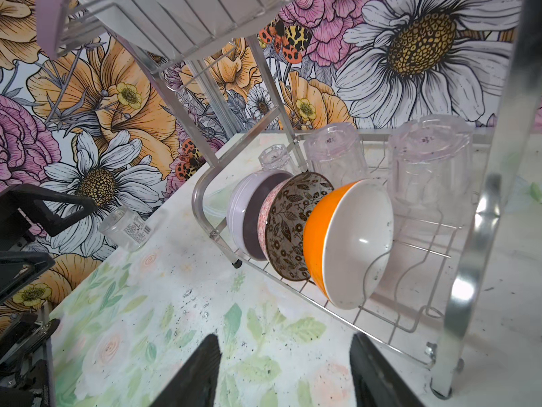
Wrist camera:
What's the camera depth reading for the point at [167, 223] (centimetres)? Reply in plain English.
Estimated at 62.4 centimeters.

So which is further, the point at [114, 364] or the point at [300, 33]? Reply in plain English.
the point at [300, 33]

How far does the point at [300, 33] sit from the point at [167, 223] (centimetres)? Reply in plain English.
About 52.9 centimeters.

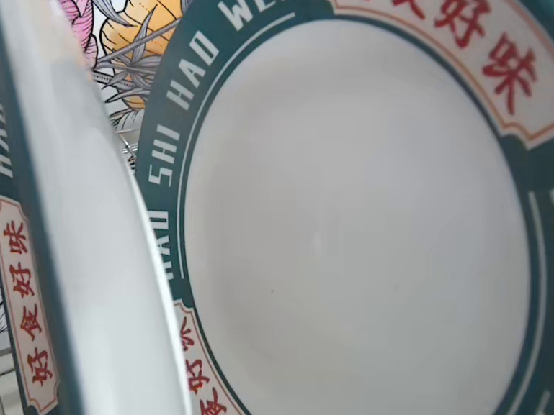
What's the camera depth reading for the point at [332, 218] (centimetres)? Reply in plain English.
Estimated at 17.5 centimeters.

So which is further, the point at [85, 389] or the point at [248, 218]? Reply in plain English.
the point at [248, 218]

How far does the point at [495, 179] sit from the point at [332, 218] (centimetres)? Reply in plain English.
About 5.7 centimeters.

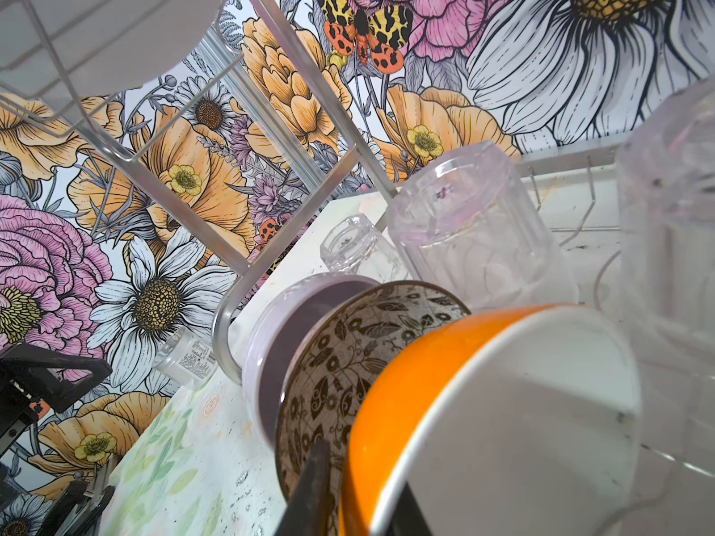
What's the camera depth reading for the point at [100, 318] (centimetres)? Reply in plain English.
Estimated at 57.1 centimeters.

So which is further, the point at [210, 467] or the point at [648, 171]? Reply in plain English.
the point at [210, 467]

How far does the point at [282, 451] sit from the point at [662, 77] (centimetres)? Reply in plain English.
About 41.4 centimeters.

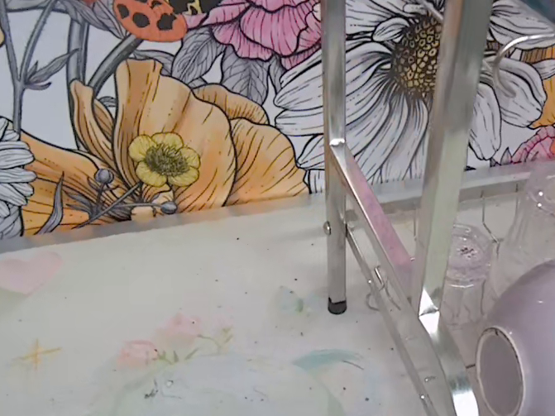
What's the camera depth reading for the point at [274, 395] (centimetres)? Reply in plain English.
Estimated at 41.3 centimeters.

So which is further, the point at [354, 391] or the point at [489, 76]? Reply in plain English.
the point at [489, 76]

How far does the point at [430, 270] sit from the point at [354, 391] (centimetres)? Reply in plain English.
About 19.6 centimeters.

